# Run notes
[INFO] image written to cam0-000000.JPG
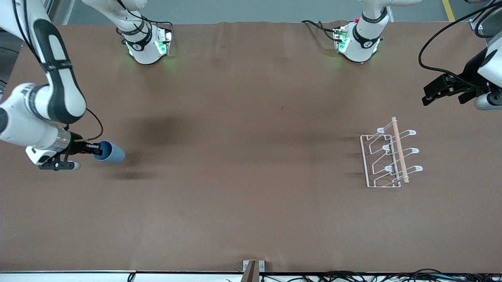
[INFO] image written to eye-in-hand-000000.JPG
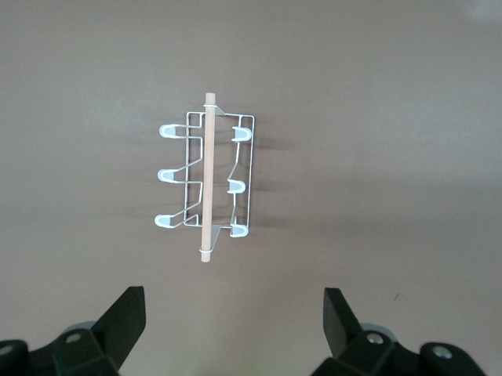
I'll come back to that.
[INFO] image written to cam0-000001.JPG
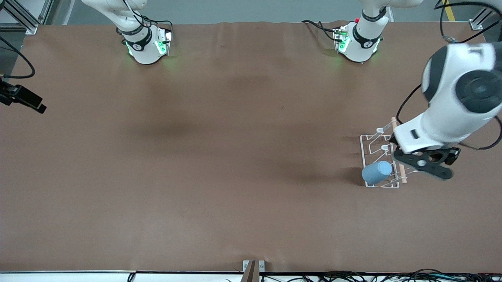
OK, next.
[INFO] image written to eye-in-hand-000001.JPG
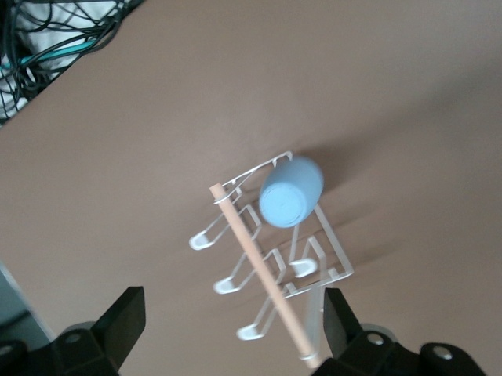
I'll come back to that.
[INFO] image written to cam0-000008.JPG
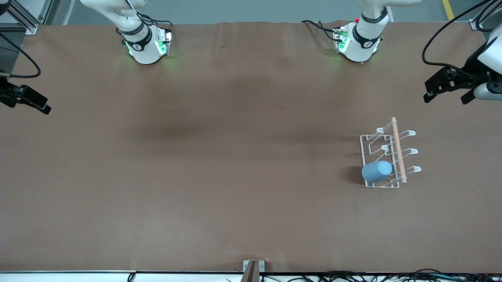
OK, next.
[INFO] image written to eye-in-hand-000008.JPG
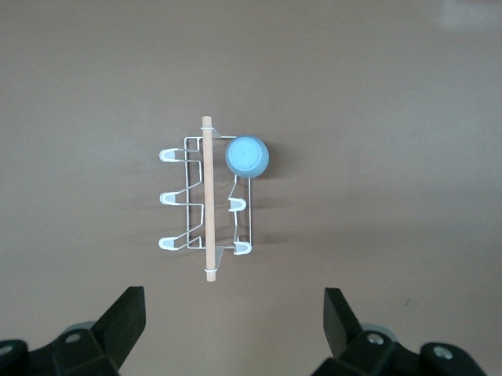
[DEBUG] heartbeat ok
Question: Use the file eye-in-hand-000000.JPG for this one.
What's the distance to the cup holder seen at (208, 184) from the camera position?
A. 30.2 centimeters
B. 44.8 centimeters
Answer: B

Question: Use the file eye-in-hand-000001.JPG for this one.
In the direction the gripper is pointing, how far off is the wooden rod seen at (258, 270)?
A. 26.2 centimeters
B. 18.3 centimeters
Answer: B

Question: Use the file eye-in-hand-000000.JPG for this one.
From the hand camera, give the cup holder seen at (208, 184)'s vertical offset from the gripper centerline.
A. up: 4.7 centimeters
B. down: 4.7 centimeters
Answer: A

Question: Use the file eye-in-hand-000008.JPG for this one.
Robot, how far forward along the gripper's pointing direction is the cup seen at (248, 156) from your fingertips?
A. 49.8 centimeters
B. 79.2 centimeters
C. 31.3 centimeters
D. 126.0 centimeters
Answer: C

